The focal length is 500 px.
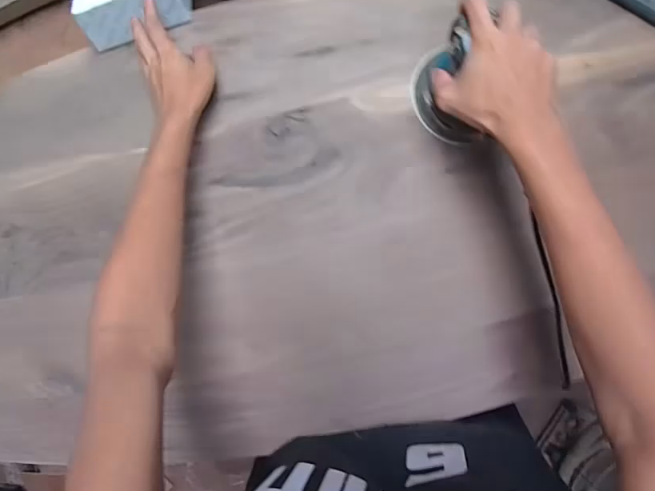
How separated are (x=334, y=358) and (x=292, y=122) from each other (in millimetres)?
265

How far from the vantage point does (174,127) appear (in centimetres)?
47.2

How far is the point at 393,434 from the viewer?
51.3 centimetres

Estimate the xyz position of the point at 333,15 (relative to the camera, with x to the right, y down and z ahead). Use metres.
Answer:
(0.003, -0.277, 0.552)

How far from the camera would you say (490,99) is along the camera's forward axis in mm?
370

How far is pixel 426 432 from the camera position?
506 mm

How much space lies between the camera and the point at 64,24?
0.631 m

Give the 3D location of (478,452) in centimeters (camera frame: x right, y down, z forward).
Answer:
(14.1, 20.8, 44.1)

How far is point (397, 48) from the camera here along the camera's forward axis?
1.772 ft

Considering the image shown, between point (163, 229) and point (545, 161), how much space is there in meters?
0.315

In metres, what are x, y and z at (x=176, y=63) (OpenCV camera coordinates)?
(-0.165, -0.187, 0.482)

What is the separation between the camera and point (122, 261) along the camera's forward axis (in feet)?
1.222

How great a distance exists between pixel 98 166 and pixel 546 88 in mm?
523

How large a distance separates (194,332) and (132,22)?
37.2cm

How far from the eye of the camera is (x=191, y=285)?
552mm

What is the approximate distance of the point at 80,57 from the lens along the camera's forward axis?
56.3cm
